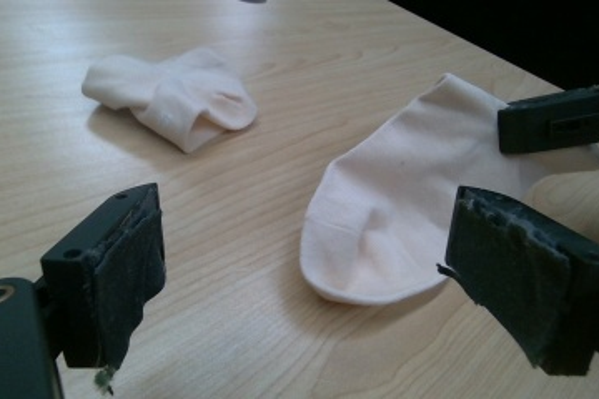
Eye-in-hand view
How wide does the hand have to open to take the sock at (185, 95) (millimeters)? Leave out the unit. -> 89
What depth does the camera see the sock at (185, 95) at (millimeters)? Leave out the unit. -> 204
